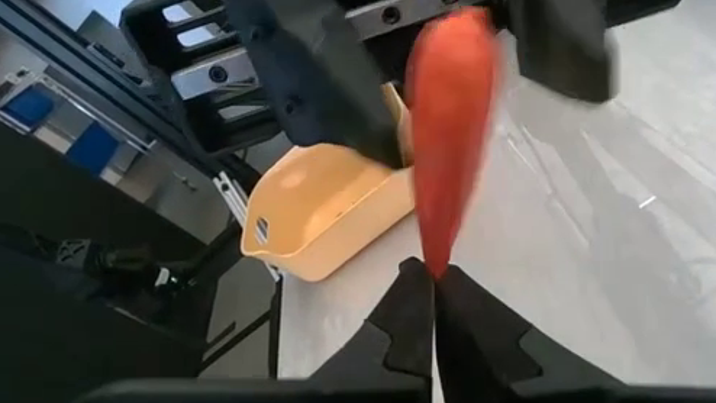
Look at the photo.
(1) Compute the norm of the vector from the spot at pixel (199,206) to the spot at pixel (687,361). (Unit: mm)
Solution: about 3897 mm
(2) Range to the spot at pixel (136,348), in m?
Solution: about 2.44 m
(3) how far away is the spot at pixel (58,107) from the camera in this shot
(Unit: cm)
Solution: about 389 cm
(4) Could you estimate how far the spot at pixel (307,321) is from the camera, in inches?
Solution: about 18 in
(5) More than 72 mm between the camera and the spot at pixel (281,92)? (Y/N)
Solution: Y
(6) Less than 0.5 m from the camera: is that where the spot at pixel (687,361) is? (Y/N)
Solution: Y
